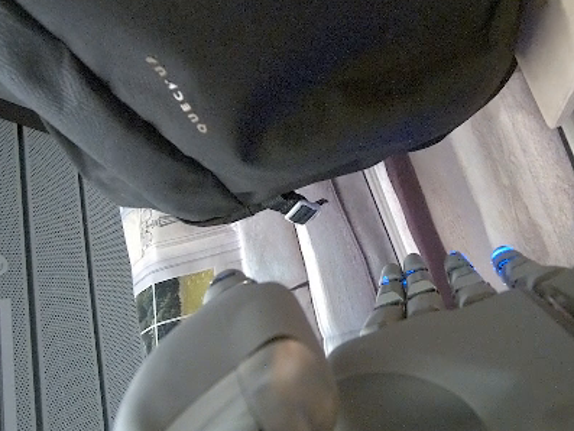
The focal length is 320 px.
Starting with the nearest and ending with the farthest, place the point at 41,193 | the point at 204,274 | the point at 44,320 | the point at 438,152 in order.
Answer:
the point at 438,152 < the point at 204,274 < the point at 44,320 < the point at 41,193

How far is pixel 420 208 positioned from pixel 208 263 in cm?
44.0

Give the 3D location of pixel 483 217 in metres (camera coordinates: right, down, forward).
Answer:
(0.250, 0.002, 0.372)

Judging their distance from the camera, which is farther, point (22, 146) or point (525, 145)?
point (22, 146)

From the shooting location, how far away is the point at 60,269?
1370 mm

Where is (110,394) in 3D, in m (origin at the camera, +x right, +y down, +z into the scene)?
(-0.657, 0.630, 1.321)

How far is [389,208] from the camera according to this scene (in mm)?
443

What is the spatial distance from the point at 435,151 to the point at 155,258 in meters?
0.58

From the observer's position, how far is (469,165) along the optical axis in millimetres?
384

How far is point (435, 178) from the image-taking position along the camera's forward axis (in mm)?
404

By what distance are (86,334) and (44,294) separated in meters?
0.20

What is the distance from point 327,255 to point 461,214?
21.4cm

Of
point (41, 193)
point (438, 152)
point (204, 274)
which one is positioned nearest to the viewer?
point (438, 152)

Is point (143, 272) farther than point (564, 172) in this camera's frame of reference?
Yes

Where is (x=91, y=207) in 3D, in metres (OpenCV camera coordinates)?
(-0.844, -0.027, 1.586)

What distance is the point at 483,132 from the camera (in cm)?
37.6

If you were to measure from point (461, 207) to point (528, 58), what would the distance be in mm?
209

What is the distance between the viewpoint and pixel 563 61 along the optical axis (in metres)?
0.17

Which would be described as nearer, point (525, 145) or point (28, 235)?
point (525, 145)

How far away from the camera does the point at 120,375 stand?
1.38 meters

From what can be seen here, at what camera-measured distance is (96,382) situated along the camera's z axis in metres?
1.30

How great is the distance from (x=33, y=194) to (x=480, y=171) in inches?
62.22

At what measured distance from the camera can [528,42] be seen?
0.20m
